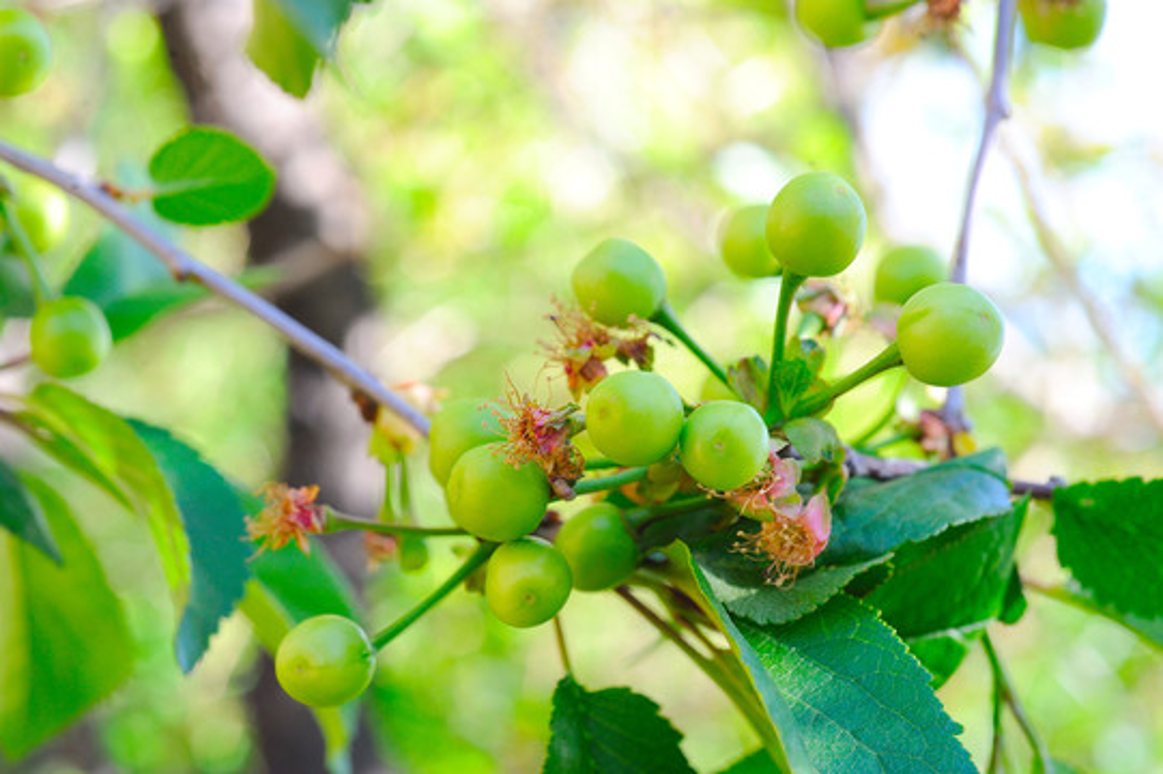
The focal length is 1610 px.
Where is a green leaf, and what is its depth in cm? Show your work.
Location: (205, 540)
Endpoints: (183, 443), (196, 663)
Size in the image = √((196 − 183)² + (663 − 443)²) = 220 px
True size ≈ 2.4 cm
Depth = focal length × true size / size in the image = 1610 × 2.4 / 220 = 17.6 cm
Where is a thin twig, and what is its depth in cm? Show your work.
Location: (916, 465)
Endpoints: (845, 461), (1065, 484)
Size in the image = √((1065 − 845)² + (484 − 461)²) = 221 px
True size ≈ 2.3 cm
Depth = focal length × true size / size in the image = 1610 × 2.3 / 221 = 16.8 cm
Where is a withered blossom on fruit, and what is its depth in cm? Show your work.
Location: (542, 439)
Endpoints: (508, 392), (572, 495)
Size in the image = √((572 − 508)² + (495 − 392)²) = 121 px
True size ≈ 1.1 cm
Depth = focal length × true size / size in the image = 1610 × 1.1 / 121 = 14.6 cm
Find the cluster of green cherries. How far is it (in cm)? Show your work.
Location: (650, 418)
Endpoints: (282, 676), (927, 250)
Size in the image = √((927 − 282)² + (676 − 250)²) = 773 px
True size ≈ 7.3 cm
Depth = focal length × true size / size in the image = 1610 × 7.3 / 773 = 15.2 cm
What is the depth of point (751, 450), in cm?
14.3
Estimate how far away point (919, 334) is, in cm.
15.0
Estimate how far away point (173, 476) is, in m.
0.18
